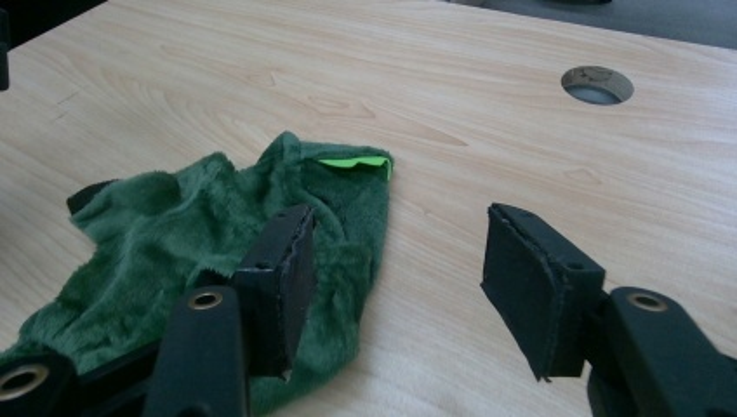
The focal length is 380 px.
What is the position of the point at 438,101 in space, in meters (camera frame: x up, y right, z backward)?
(0.080, 0.054, -0.285)

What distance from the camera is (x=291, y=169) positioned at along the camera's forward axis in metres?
0.224

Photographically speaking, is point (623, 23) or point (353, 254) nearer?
point (353, 254)

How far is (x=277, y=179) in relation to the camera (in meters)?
0.232

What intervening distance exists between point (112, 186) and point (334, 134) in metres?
0.141

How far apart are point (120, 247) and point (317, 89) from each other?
0.603ft

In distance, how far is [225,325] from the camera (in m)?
0.062

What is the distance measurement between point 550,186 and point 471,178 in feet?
0.151

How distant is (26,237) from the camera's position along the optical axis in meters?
0.239

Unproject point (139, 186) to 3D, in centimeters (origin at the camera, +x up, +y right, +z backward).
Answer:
(1.2, -12.9, -21.2)

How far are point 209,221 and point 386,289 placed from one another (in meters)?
0.105

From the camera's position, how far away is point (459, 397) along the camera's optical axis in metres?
0.162

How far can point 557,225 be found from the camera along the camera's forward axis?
0.210 m

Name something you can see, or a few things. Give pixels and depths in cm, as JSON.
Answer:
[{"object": "fleece", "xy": [174, 225], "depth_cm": 20.4}]

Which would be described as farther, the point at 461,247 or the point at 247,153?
the point at 247,153

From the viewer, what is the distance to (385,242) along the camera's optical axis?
213 mm

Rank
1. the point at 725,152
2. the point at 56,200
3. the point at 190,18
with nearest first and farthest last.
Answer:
the point at 725,152 → the point at 56,200 → the point at 190,18

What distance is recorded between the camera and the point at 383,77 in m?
0.311
